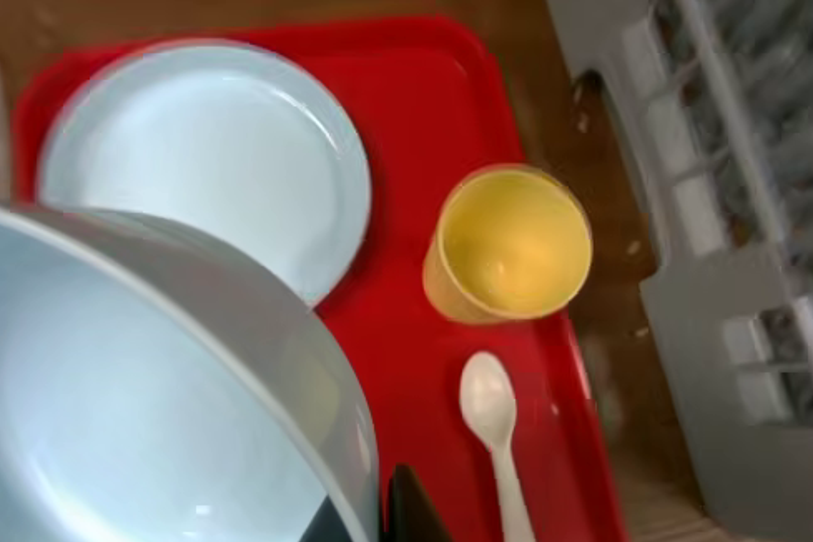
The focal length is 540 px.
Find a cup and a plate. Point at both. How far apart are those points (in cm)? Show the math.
Cup: at (509, 256), depth ≈ 30.5 cm
Plate: at (206, 140), depth ≈ 33.4 cm
Difference across the image ≈ 19.6 cm
Depth difference = 33.4 - 30.5 = 2.9 cm
Total distance = √(difference across the image² + depth difference²) = √(19.6² + 2.9²) = 19.8 cm
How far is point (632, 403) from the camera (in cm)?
34.5
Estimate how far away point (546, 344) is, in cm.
33.9
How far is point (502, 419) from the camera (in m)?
0.321
